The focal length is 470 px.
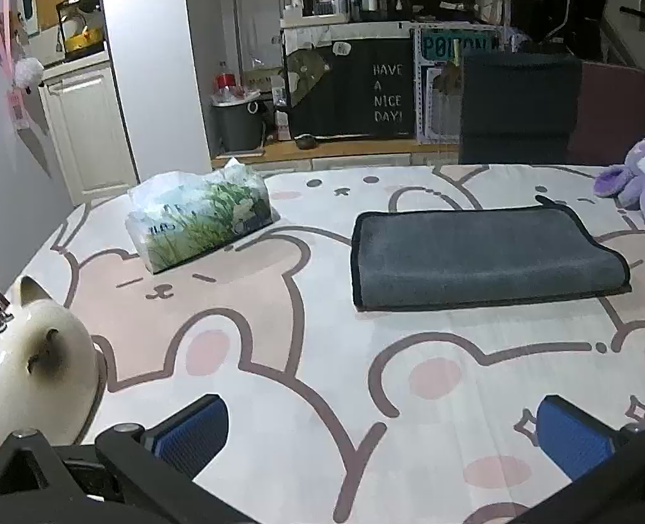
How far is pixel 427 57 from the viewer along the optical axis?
1.94 meters

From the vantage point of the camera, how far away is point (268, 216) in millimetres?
610

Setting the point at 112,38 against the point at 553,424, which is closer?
the point at 553,424

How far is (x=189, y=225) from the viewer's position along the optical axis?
1.762 feet

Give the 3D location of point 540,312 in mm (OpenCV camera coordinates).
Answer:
(212, 48, 421)

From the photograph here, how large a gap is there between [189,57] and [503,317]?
2.01 m

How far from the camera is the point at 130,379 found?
0.41 meters

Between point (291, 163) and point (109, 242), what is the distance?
1.67 m

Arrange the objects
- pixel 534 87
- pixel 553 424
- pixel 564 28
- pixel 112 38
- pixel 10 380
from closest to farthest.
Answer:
1. pixel 553 424
2. pixel 10 380
3. pixel 534 87
4. pixel 564 28
5. pixel 112 38

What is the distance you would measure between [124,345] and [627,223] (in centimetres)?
64.2

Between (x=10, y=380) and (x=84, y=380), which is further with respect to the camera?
(x=84, y=380)

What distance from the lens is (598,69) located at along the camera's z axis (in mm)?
1619

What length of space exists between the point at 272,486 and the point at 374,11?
209.0 cm

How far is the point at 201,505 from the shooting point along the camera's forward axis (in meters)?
0.07

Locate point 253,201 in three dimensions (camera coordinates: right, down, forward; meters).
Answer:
(-0.087, -0.076, 0.584)

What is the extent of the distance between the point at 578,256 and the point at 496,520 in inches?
12.73

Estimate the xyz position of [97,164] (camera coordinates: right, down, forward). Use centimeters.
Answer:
(-123.7, -53.9, 231.1)

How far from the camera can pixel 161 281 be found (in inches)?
20.98

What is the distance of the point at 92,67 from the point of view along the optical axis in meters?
2.00

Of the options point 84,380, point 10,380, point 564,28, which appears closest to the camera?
point 10,380

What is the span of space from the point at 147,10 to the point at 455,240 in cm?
199.1

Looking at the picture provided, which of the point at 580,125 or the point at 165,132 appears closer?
the point at 580,125

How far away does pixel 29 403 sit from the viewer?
0.30 m
